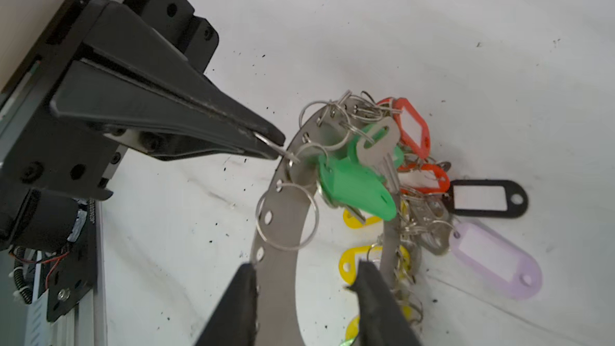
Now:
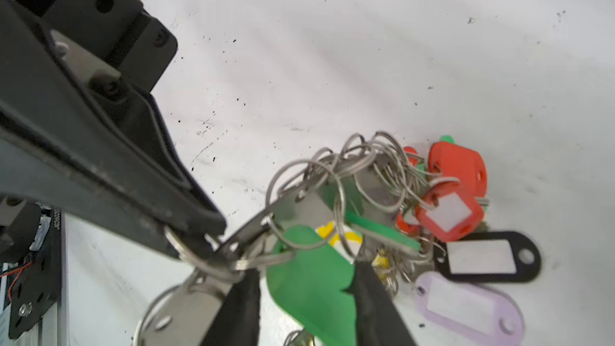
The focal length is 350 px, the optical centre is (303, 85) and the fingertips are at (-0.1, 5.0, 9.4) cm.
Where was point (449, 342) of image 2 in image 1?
[475, 283]
